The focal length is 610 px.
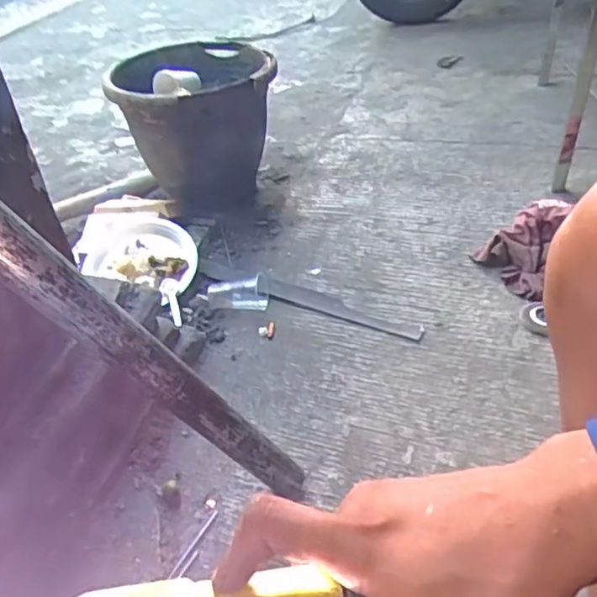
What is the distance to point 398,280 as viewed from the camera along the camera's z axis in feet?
3.674

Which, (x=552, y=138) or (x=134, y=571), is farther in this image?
(x=552, y=138)

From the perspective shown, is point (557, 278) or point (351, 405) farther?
point (351, 405)

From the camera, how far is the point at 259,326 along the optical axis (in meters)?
1.051

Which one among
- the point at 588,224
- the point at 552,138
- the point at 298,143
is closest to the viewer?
the point at 588,224

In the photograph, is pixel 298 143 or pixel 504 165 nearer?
pixel 504 165

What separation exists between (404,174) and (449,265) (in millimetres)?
351

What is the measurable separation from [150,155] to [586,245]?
110.6 cm

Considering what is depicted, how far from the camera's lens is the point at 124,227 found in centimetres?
123.0

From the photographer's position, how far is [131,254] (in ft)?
3.900

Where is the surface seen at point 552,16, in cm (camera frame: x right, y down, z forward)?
(88.2, -97.8, 212.1)

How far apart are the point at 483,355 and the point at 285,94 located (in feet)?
3.999

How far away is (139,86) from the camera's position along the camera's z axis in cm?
132.9

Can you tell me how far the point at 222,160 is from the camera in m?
1.314

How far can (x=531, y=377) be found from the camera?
913 millimetres

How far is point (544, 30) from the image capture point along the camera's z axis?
6.791ft

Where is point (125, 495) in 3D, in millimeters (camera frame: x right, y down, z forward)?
(-226, 258, 799)

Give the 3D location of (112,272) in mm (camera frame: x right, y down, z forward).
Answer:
(-355, -49, 1165)

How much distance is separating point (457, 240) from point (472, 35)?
1091 mm

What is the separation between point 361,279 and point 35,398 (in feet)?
1.965

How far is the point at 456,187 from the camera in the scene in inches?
52.19

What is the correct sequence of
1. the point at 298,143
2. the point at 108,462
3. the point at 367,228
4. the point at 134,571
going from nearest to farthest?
the point at 134,571 → the point at 108,462 → the point at 367,228 → the point at 298,143

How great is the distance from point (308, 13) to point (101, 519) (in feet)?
7.533
